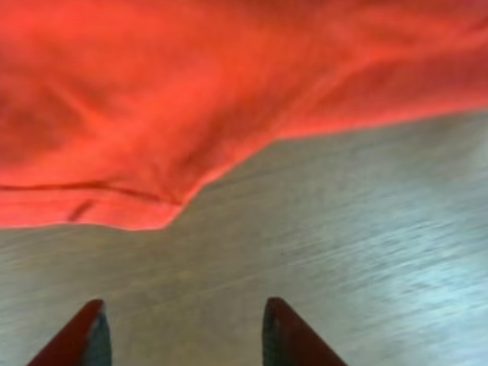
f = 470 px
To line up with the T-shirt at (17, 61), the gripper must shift left.
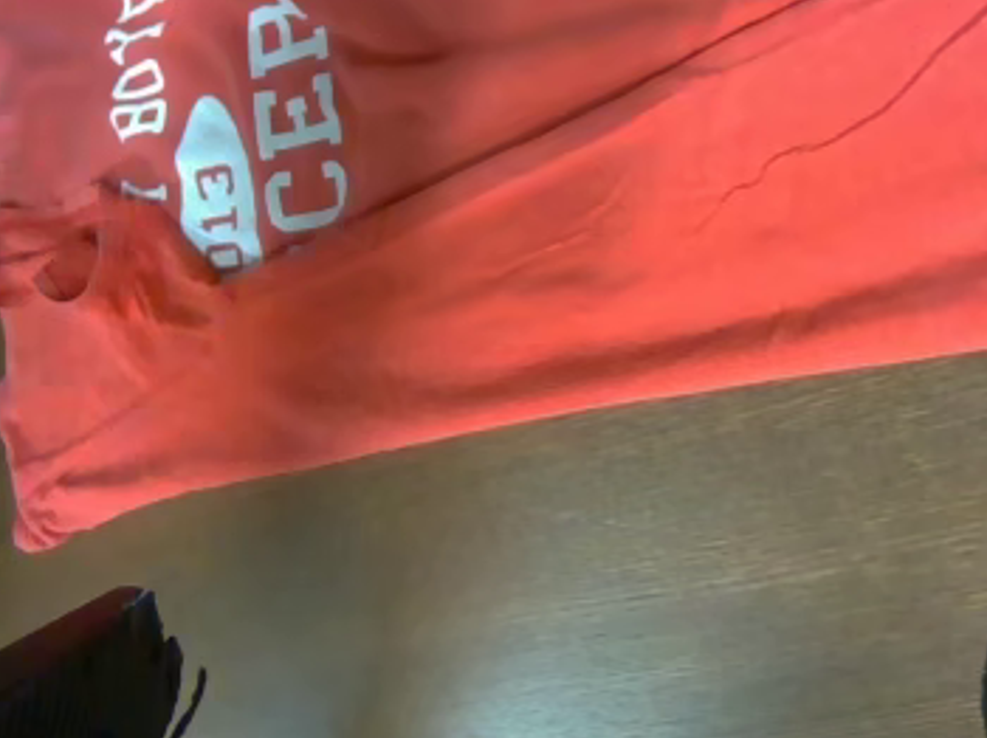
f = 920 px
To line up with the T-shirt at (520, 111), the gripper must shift left.
